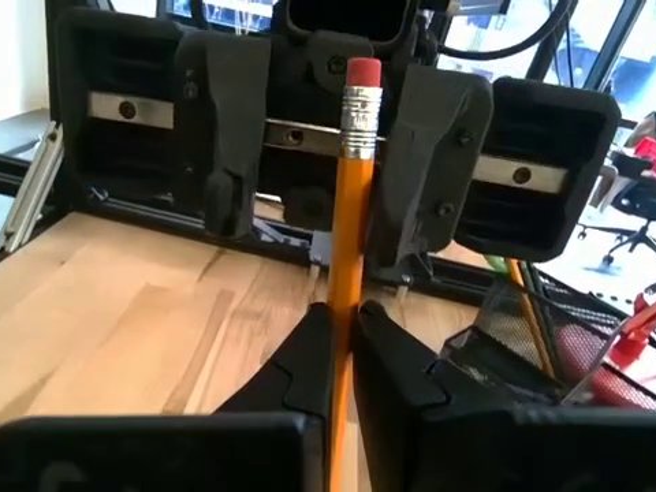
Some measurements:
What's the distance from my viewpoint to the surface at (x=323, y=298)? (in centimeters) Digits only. 48.9
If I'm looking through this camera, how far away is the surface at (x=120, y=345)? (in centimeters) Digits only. 35.9
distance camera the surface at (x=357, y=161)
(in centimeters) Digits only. 9.8
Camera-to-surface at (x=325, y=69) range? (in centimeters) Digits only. 13.9
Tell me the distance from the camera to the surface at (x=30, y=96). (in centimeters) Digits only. 308.5
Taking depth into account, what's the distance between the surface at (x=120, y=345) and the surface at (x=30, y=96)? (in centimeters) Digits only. 357.2
